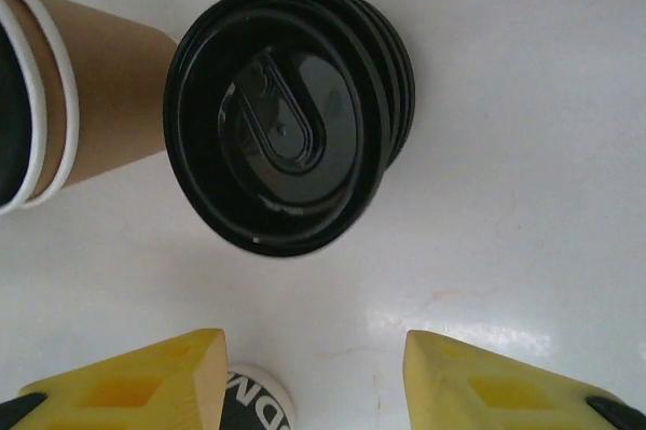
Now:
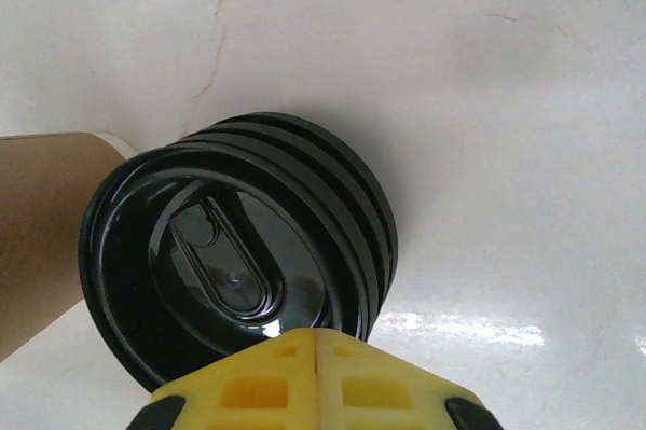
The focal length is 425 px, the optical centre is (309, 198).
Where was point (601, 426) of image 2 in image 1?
[585, 274]
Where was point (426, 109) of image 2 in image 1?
out of view
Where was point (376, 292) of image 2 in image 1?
[397, 115]
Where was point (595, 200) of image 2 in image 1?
[582, 59]
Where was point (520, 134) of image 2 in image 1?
[520, 5]
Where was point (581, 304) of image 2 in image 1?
[570, 157]
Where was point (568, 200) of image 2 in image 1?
[560, 61]
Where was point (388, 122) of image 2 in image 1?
[410, 3]
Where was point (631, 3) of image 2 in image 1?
out of view
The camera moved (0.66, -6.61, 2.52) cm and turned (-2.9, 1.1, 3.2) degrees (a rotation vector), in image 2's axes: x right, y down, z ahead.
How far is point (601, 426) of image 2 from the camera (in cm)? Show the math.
Same point in image 1: (585, 274)
Lens distortion: small
Corrected for the turn = (585, 274) rotated by (2.9, -1.1, -3.2) degrees = (575, 236)
Parallax in y = 236 - 426 = -190 px
Pixels from centre = 236 - 198 = 38 px
Depth = (focal length · move down - pixels from centre · move ahead) / parallax = (425 · (-6.61) - 38 · 2.52) / (-190) = (-2809.25 - 95.76) / (-190) = -2905.01 / (-190) = 15.3 cm
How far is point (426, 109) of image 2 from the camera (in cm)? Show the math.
Same point in image 1: out of view, so can't triangulate
Depth by eye ≈ 14.2 cm
